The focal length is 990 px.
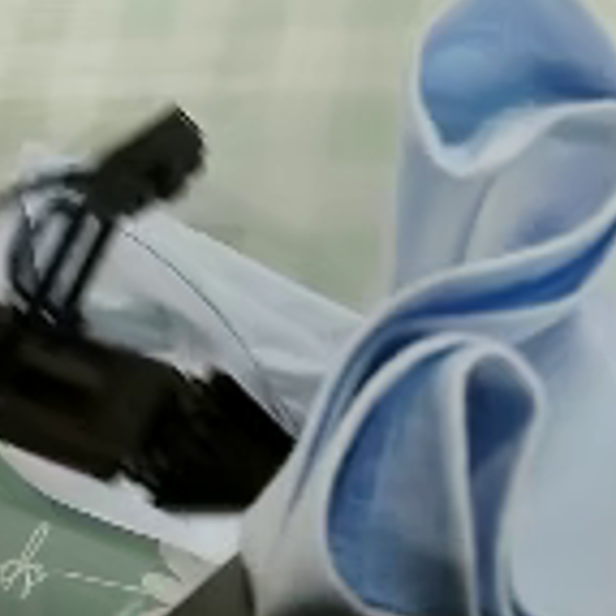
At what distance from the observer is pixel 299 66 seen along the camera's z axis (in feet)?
1.904

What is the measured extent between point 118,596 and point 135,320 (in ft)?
0.497

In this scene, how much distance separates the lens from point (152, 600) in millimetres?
520

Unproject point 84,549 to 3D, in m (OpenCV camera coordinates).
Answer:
(-0.126, 0.136, 0.542)

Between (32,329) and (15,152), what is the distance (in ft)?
0.815

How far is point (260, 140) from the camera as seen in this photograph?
1.895ft

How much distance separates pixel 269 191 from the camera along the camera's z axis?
56.8 cm

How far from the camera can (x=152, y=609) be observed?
51.8cm

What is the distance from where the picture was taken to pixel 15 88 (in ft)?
2.135

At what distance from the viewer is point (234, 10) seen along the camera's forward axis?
60.6 centimetres

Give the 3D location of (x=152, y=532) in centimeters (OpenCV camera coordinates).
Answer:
(-8.5, 12.2, 52.9)

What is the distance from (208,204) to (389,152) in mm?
110

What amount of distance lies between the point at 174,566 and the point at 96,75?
0.312m

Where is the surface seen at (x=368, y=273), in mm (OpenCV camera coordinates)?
(32, -18, 533)

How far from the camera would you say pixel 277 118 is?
577 millimetres

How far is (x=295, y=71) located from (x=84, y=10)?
6.37 inches

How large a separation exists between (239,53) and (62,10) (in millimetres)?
138

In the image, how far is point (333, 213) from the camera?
55.0 cm
